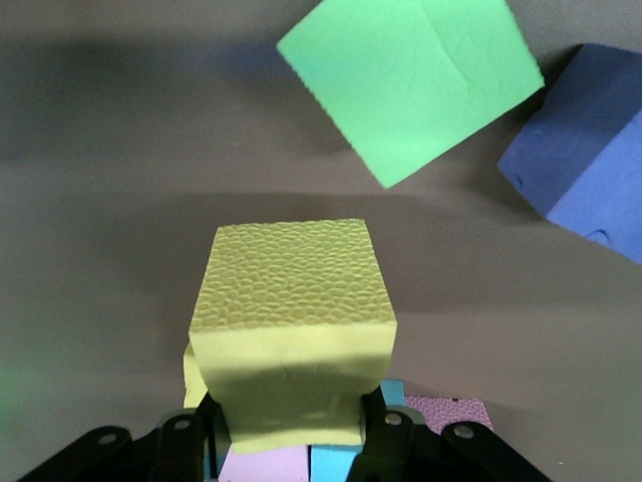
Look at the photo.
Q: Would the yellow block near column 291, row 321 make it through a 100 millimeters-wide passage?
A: Yes.
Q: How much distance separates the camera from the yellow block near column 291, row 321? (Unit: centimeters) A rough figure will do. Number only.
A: 11
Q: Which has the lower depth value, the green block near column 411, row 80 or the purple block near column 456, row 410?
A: green block
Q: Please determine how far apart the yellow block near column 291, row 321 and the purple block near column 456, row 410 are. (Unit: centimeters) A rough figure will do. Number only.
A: 22
